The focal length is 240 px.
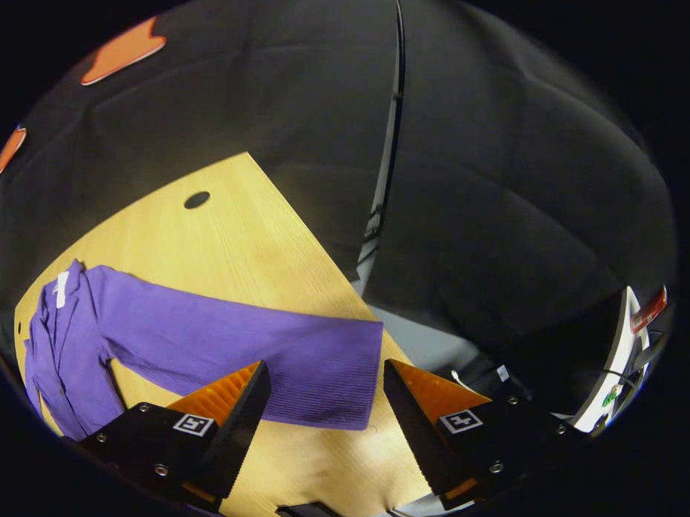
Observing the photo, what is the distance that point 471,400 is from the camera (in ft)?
0.264

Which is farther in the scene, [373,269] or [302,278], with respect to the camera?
[373,269]

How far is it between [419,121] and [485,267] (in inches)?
16.88

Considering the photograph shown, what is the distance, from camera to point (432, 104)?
14.31 inches

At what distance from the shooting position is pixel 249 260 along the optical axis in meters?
0.259

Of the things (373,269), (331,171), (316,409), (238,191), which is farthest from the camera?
(373,269)

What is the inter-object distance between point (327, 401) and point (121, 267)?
0.365m

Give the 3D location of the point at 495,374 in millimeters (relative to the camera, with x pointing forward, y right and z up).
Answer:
(440, 388, -320)

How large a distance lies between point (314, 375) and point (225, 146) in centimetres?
50.6

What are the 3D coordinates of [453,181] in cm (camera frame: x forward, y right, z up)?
(46.6, 24.4, 19.5)

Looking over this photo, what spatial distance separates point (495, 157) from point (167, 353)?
615 mm

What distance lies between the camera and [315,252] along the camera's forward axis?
26.5 cm

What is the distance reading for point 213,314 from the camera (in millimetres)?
208

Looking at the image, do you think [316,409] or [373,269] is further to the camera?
[373,269]

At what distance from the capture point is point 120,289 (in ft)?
0.723

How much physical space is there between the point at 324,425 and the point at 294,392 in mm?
41

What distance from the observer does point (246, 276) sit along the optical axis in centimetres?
24.3

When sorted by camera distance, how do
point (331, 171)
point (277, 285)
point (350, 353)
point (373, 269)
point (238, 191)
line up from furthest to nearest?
point (373, 269)
point (331, 171)
point (238, 191)
point (277, 285)
point (350, 353)

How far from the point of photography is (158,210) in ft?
1.119

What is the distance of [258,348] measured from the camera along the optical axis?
0.615ft

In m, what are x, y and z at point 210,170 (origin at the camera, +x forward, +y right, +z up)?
(0.423, -0.286, 0.221)

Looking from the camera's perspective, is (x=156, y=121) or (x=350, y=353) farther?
(x=156, y=121)

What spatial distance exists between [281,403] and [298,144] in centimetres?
52.9
